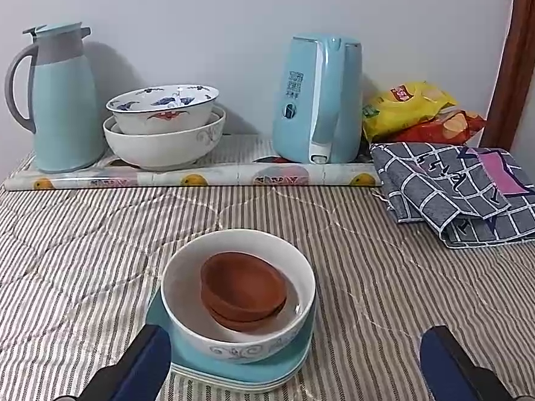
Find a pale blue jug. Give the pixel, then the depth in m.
[61, 96], 0.454 m

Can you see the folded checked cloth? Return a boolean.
true

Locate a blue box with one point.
The camera can't see the blue box from here.

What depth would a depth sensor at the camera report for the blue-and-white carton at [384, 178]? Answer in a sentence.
I don't see the blue-and-white carton anywhere in the frame.

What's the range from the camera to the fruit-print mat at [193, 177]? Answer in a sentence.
It's roughly 0.504 m from the lens.

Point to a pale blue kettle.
[320, 99]

